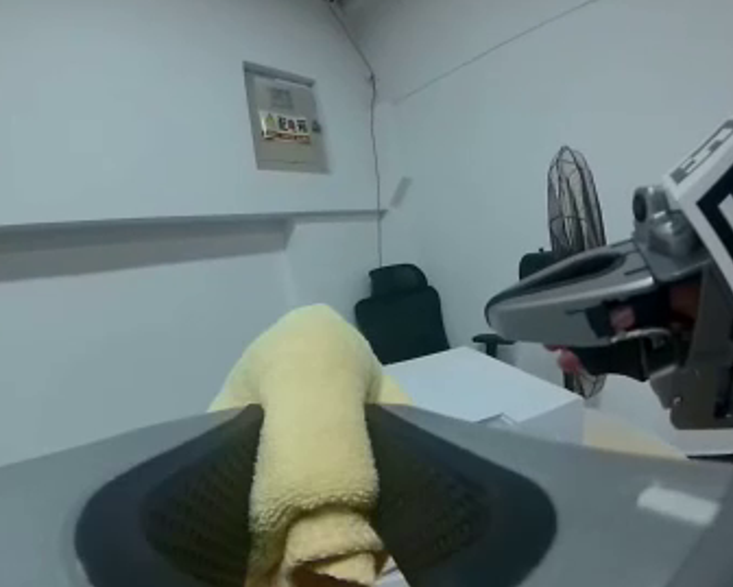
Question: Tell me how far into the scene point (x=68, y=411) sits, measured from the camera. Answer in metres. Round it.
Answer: 0.83 metres

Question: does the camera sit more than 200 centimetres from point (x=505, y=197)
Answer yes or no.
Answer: no

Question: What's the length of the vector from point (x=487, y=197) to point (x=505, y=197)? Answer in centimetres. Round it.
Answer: 9 centimetres

